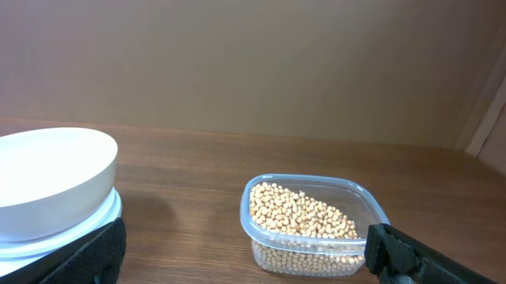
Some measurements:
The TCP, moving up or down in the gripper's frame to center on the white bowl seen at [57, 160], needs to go 0.10 m down.
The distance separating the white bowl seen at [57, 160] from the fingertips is 0.37 m.
